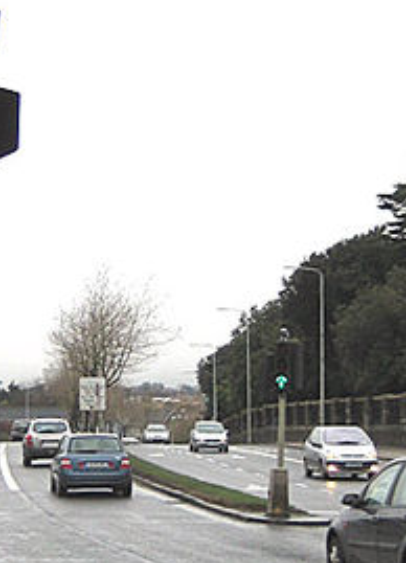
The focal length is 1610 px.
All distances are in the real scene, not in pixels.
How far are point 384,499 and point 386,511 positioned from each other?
0.33 m

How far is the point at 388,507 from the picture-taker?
1684cm

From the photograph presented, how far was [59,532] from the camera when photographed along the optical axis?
27473 millimetres

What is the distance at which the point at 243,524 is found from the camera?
30.4 m

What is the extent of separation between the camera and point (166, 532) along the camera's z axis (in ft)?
91.2

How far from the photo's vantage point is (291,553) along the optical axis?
23537mm

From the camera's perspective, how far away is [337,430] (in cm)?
4959

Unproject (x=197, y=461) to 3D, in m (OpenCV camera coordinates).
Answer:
(-0.19, 6.90, 61.41)

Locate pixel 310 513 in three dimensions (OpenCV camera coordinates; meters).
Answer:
(2.15, 4.63, 31.97)

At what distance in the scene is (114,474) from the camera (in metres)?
38.7

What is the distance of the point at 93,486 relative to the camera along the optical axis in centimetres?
3896

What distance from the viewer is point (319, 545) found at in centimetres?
2525

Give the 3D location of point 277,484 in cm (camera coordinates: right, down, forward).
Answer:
(142, 386, 3054)
